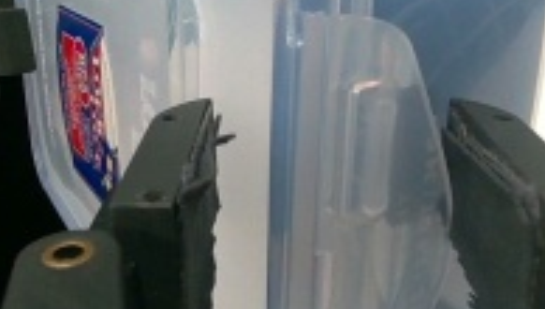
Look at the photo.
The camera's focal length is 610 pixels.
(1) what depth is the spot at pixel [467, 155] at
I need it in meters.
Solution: 0.089 m
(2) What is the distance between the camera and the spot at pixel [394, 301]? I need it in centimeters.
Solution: 10.0 cm
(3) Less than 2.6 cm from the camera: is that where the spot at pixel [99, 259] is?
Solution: no
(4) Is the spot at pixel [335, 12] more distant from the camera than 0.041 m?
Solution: yes
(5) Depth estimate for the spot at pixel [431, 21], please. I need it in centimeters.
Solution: 9.8 cm
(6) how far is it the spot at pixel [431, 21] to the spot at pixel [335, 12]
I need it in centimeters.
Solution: 2.3 cm
